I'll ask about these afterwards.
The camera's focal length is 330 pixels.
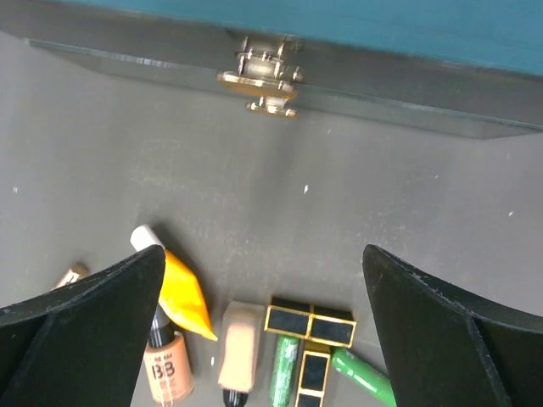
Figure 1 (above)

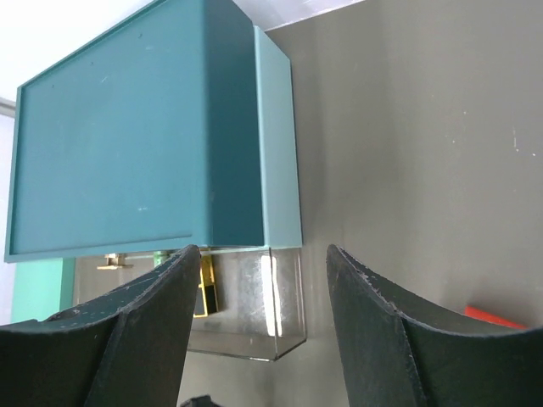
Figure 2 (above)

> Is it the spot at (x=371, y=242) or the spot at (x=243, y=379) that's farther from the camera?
the spot at (x=243, y=379)
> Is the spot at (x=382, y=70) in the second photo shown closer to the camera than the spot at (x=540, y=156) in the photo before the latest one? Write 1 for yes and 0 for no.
0
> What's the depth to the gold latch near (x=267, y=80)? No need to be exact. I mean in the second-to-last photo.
about 152 millimetres
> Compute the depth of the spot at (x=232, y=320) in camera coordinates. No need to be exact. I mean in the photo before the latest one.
about 282 millimetres
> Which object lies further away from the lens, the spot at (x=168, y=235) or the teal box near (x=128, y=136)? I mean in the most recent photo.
the teal box near (x=128, y=136)
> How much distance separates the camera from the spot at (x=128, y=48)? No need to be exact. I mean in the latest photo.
about 319 millimetres
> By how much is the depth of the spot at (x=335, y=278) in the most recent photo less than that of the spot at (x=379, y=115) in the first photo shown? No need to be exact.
141 millimetres
